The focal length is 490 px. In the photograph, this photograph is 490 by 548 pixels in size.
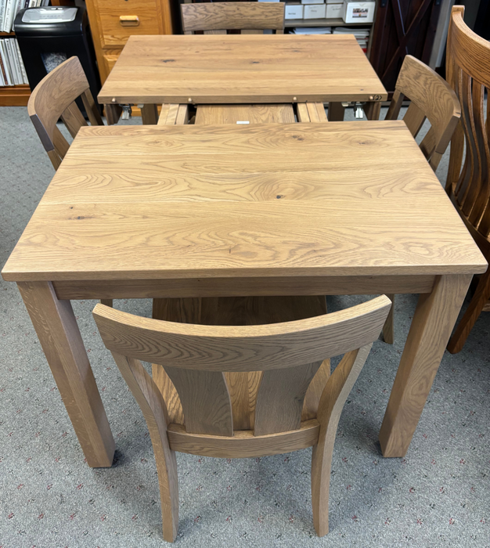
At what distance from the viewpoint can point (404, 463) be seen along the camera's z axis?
55.7 inches

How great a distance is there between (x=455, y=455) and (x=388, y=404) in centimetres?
27

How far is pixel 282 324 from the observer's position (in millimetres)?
699

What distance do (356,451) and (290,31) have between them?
9.00 ft

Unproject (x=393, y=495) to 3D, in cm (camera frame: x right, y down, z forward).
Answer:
(41, 61, 134)

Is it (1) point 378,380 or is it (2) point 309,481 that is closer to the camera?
(2) point 309,481

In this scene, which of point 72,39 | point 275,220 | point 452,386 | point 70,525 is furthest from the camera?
point 72,39

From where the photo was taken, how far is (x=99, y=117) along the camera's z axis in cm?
182

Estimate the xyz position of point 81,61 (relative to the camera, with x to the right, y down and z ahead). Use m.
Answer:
(-1.00, -1.30, 2.98)

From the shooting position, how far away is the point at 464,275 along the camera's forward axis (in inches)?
39.5

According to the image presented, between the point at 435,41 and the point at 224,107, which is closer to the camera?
the point at 224,107

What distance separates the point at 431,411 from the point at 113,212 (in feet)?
3.76

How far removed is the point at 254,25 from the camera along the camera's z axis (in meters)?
2.20

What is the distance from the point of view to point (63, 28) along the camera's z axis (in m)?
2.85

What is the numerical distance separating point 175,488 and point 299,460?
0.40 metres

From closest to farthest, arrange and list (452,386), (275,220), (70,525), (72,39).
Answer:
(275,220)
(70,525)
(452,386)
(72,39)

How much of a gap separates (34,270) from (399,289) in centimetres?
74

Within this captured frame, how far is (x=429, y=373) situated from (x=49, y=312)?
0.90 meters

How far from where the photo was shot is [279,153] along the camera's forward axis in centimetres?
130

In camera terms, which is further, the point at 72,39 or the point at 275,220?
the point at 72,39

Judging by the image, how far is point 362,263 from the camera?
959 millimetres

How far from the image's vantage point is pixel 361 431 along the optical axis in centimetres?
149

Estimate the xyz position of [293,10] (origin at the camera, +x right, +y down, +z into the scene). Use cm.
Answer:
(30, -162, 300)
